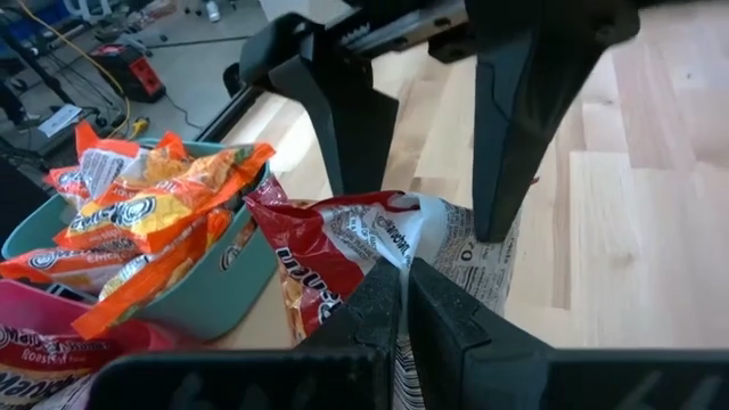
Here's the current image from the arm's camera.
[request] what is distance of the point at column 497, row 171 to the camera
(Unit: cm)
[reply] 10.2
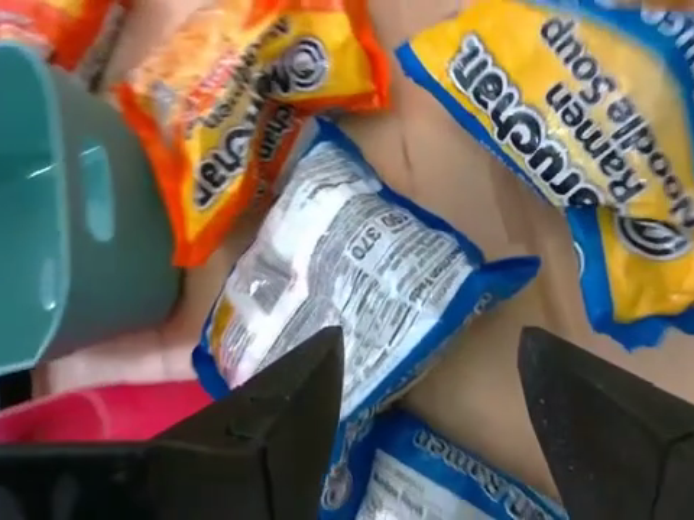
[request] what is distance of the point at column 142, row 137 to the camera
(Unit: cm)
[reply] 24.9
